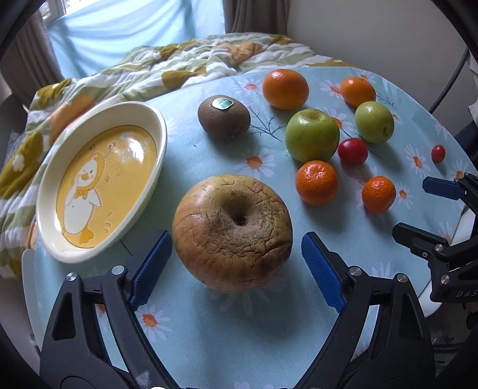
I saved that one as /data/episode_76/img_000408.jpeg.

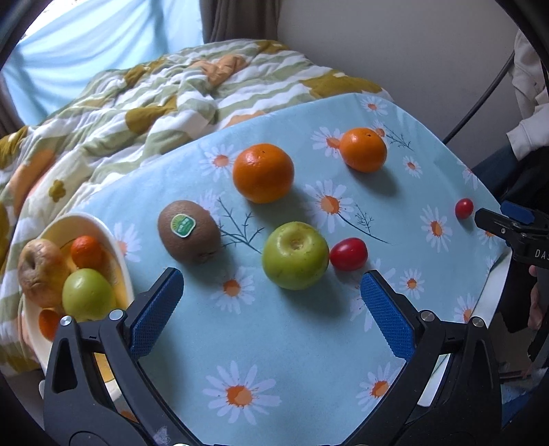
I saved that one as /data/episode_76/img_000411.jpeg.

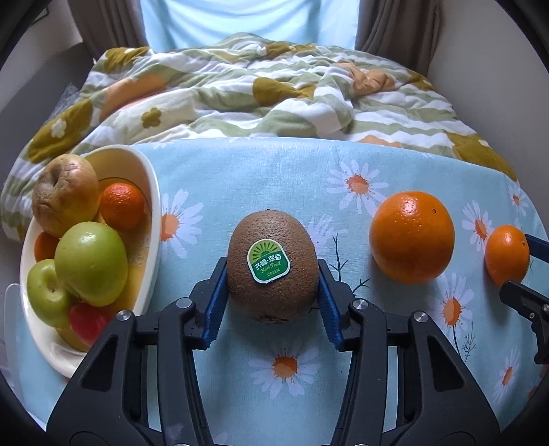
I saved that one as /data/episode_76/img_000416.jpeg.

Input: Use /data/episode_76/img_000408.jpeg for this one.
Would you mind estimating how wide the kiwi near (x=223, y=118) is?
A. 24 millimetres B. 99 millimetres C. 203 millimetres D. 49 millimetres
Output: D.
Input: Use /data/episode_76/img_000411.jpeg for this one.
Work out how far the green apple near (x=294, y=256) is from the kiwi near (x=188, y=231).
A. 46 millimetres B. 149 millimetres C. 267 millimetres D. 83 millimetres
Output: D.
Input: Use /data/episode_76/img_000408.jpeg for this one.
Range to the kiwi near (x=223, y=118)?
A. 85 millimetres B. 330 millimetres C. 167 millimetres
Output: C.
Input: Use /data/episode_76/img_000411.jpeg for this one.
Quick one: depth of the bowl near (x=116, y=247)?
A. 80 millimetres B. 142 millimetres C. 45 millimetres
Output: B.
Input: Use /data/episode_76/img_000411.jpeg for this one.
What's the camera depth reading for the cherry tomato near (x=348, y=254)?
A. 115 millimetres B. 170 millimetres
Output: B.
